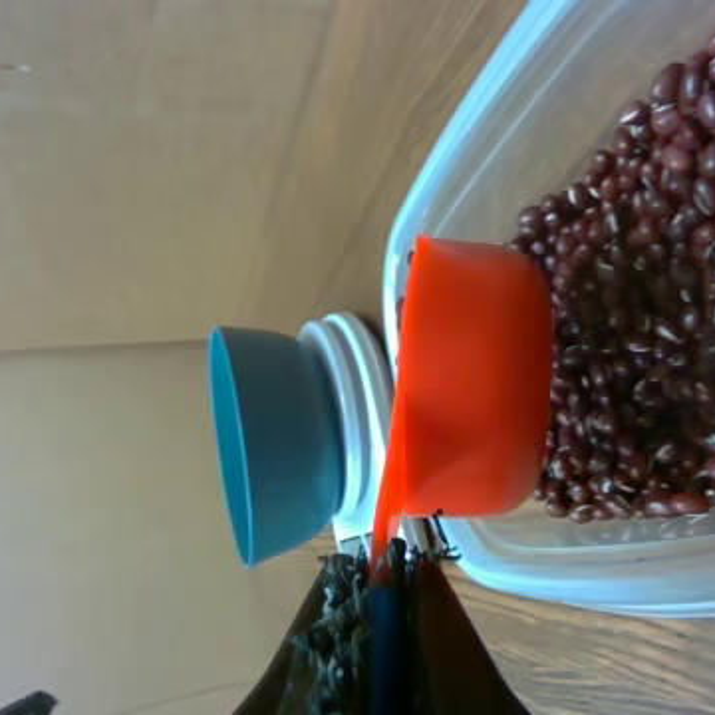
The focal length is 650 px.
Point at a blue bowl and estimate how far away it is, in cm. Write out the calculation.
Position in the image: (277, 424)
Edge pixels: (265, 332), (292, 547)
Apparent size = √((292 − 265)² + (547 − 332)²) = 217 px
Physical size ≈ 13.9 cm
Depth = focal length × physical size ÷ apparent size = 650 × 13.9 ÷ 217 = 41.6 cm
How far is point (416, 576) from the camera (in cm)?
8.3
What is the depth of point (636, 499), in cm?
16.3
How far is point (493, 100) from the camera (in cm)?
14.9
